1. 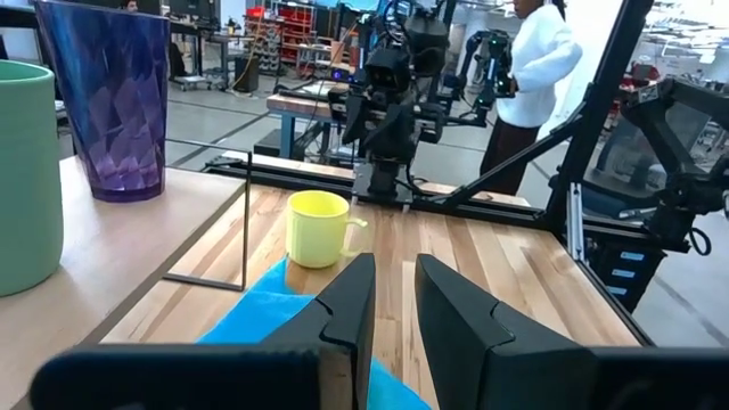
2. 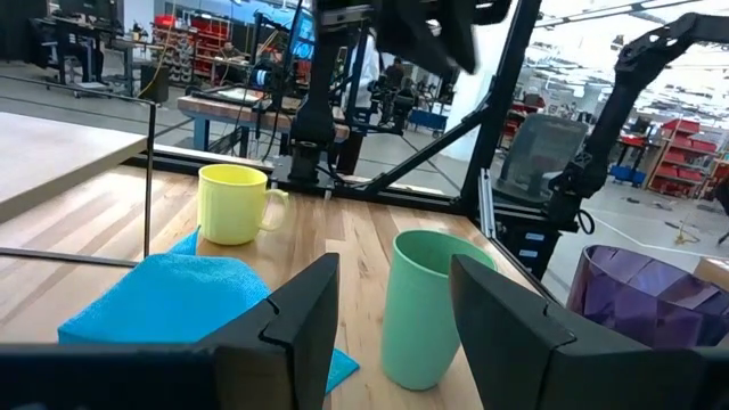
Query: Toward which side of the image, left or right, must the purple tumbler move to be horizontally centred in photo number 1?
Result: right
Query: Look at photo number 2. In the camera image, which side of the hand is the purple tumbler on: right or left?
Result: right
